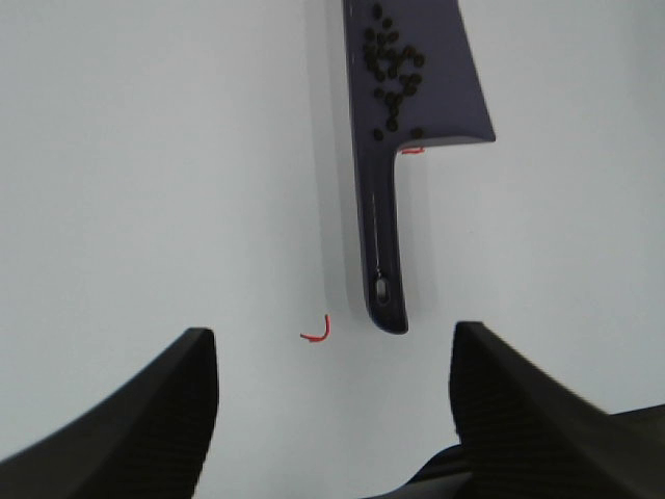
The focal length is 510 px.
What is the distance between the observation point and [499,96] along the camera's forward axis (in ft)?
1.385

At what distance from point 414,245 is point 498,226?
7.0 centimetres

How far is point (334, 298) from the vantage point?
40.2 cm

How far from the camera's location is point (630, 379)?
0.409 m

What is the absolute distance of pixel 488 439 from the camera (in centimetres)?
9.9

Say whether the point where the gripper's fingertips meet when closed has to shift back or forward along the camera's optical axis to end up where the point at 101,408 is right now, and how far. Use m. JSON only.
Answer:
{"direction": "back", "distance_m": 0.038}

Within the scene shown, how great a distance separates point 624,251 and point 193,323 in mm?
348

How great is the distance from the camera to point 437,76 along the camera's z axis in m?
0.423

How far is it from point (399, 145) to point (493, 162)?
0.254 ft

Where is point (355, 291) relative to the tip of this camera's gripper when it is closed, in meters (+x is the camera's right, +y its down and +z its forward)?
(0.020, 0.019, 0.283)

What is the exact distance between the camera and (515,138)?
0.421m

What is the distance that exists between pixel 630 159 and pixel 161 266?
0.387 meters

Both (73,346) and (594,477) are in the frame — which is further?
(73,346)

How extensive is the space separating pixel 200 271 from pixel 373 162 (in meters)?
0.162

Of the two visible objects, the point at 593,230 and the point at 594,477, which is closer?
the point at 594,477

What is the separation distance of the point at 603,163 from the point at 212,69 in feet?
1.068

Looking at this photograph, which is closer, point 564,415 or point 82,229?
point 564,415

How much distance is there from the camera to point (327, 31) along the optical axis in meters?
0.417

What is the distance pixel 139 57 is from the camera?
408 mm

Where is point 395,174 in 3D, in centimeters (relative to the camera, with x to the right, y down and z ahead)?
(5.2, -4.3, 41.4)

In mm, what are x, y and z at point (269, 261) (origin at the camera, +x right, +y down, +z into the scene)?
(-48, 27, 402)

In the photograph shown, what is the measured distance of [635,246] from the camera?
1.376 feet

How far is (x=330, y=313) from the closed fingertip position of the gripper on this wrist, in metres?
0.282

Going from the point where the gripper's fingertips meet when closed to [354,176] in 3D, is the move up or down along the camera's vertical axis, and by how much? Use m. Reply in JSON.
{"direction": "up", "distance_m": 0.072}

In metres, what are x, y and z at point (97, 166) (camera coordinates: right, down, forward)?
(-0.181, -0.047, 0.401)
